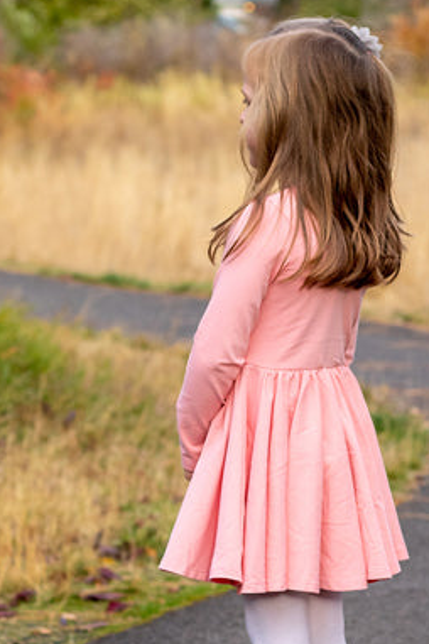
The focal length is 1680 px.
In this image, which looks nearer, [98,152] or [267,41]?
[267,41]

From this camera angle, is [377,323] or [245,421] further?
[377,323]

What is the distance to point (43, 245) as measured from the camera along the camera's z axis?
1595 cm

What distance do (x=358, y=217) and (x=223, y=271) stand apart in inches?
11.7

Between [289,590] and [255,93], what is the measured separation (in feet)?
3.35

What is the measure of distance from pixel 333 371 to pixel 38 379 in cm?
511

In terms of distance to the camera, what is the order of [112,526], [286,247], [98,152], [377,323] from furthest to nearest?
[98,152]
[377,323]
[112,526]
[286,247]

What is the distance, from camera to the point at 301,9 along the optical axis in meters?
45.1

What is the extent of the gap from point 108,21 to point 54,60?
2.13m

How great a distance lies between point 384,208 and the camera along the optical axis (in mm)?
3520

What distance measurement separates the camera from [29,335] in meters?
8.93

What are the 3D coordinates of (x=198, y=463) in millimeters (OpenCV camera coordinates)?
(-34, 300, 3550)

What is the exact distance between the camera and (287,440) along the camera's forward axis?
3474 mm

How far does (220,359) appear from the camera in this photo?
341cm

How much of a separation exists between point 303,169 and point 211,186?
13992mm

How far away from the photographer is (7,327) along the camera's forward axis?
8.80 meters

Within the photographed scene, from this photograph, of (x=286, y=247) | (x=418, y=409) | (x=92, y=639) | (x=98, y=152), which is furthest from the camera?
(x=98, y=152)

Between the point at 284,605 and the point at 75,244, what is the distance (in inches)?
497

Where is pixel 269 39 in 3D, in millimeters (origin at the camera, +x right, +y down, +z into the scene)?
(112, -574, 3455)

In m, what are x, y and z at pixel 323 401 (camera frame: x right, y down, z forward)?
(0.23, 0.17, 3.51)

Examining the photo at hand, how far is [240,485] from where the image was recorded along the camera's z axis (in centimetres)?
346

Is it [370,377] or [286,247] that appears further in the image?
[370,377]

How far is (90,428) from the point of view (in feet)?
26.3
